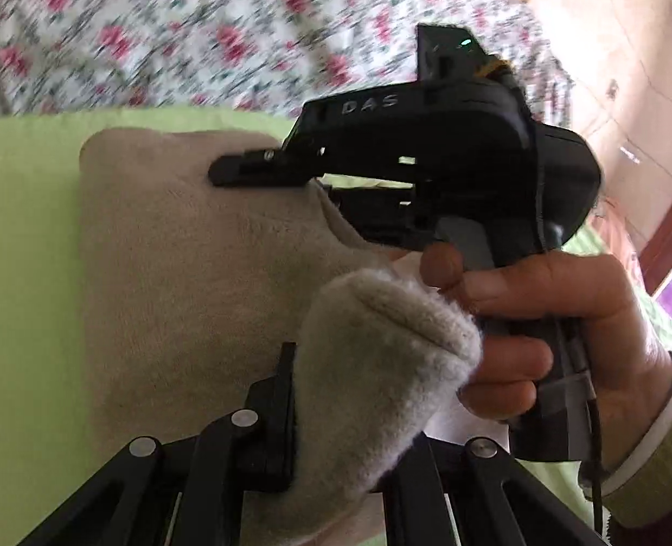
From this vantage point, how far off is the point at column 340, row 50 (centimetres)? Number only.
36
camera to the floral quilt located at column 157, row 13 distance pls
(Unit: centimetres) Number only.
24
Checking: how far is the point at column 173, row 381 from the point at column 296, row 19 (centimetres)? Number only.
41
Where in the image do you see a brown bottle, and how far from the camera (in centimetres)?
brown bottle not visible
